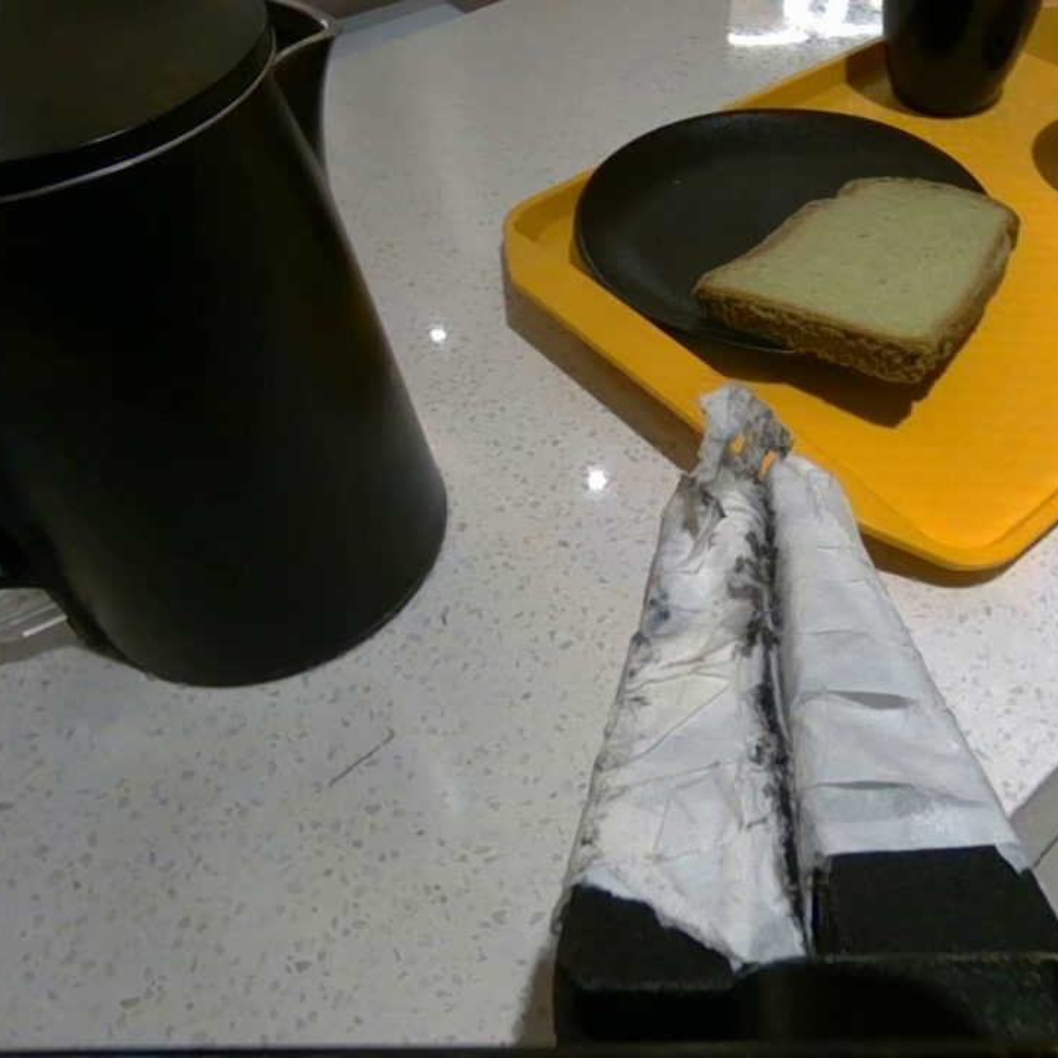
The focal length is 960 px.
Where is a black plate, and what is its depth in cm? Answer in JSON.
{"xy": [706, 181], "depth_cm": 49.7}
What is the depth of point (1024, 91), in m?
0.568
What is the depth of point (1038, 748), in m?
0.305
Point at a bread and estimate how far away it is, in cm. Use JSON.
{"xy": [863, 284], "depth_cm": 39.3}
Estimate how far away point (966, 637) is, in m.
0.331
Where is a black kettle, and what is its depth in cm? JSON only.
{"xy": [27, 171], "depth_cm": 19.2}
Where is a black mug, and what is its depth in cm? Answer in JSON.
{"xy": [954, 53], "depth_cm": 51.8}
